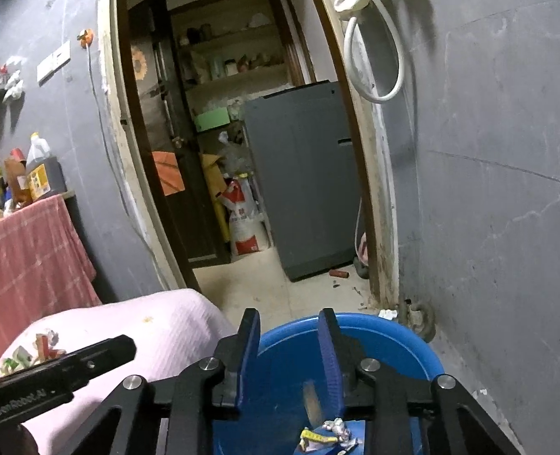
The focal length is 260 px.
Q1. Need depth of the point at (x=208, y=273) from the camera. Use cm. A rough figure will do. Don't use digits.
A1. One hundred fifty-four centimetres.

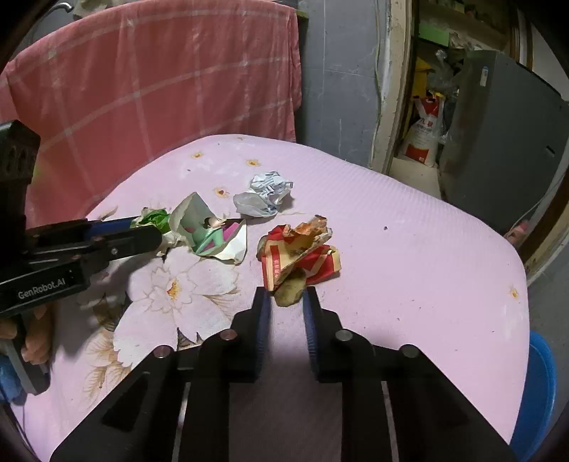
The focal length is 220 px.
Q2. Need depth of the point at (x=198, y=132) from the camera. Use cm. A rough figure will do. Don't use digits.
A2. Thirty-one centimetres.

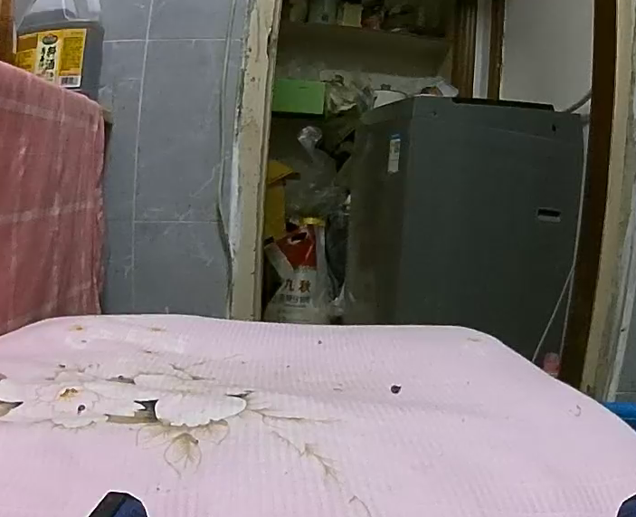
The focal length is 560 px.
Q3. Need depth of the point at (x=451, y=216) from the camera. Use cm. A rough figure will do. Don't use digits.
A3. One hundred twenty-eight centimetres.

